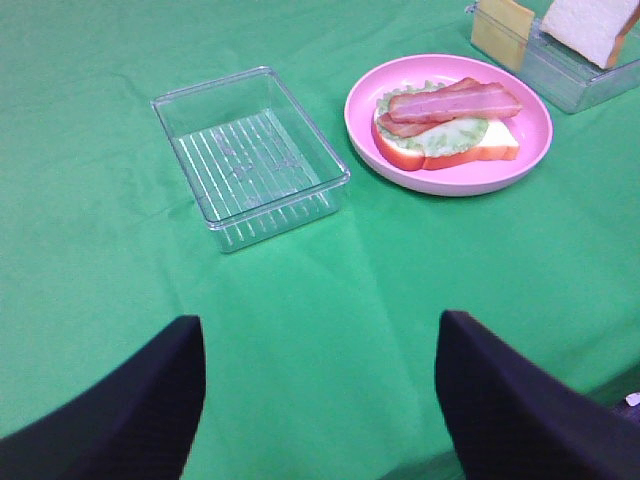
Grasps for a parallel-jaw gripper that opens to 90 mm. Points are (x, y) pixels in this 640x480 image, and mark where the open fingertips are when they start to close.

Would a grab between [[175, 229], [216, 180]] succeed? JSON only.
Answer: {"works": true}

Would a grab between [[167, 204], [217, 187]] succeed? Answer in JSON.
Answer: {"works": true}

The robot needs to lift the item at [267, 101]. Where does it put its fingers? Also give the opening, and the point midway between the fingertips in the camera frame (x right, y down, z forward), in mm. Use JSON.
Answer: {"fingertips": [[275, 136], [330, 133]], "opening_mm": 57, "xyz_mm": [-15, -85, 508]}

